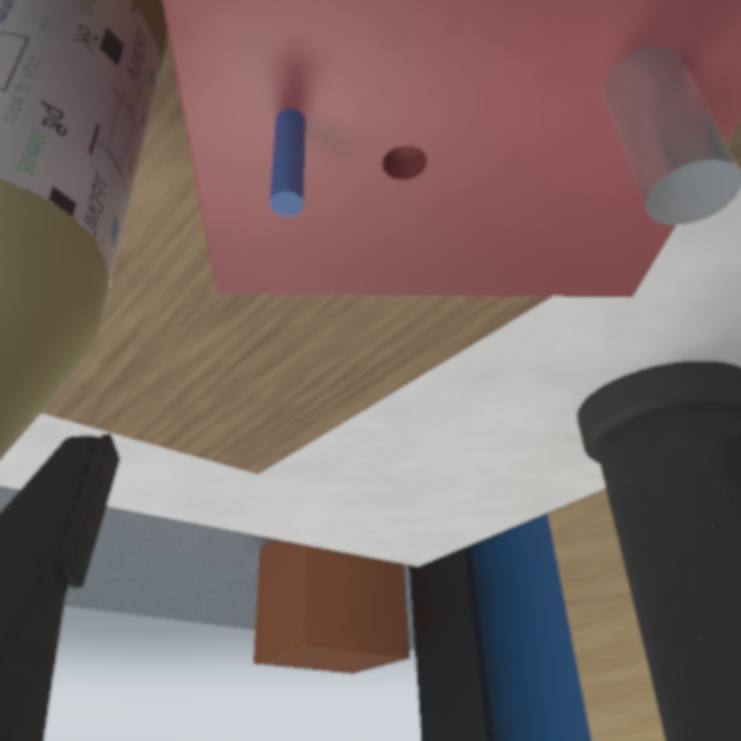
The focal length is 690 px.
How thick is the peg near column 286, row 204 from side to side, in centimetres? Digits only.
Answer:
0.6
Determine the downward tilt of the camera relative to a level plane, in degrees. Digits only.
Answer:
31
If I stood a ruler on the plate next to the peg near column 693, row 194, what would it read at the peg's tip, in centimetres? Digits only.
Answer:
2.8
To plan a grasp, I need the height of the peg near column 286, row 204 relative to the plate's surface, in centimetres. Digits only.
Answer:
2.1
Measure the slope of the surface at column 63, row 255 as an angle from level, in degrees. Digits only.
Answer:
90
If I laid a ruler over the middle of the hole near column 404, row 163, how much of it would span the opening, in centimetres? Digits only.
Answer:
0.9
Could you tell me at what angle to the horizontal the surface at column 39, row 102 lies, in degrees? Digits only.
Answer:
90
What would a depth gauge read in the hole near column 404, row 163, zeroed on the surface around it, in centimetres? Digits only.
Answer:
0.6
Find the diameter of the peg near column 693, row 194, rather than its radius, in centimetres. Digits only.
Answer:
1.3
